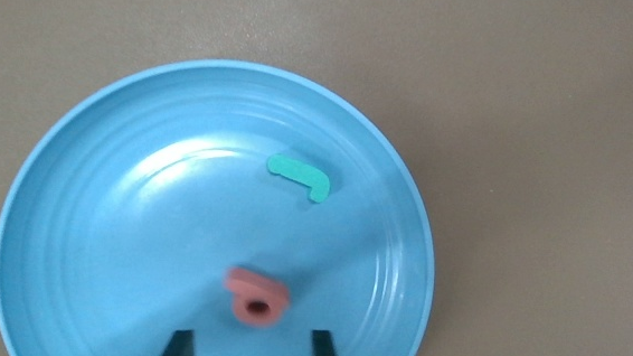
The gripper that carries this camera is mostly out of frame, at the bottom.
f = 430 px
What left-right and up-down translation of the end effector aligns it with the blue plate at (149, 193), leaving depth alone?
Left by 5.2 cm and up by 5.6 cm.
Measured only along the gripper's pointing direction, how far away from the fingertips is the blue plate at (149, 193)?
4.9 cm.
